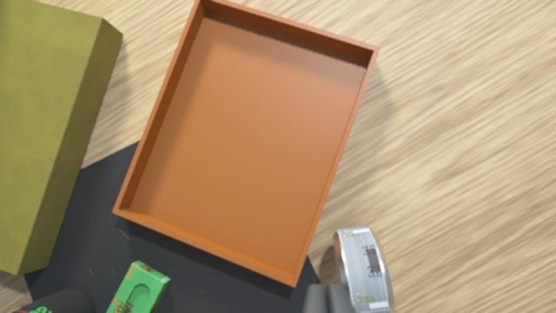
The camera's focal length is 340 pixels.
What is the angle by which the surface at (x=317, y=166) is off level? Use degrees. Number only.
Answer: 0
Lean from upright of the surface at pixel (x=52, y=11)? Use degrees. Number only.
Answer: 90
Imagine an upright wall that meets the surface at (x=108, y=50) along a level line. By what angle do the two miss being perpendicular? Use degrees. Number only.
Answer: 90
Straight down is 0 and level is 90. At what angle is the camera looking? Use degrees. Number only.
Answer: 8
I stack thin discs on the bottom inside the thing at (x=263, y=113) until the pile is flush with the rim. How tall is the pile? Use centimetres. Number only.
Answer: 2.1
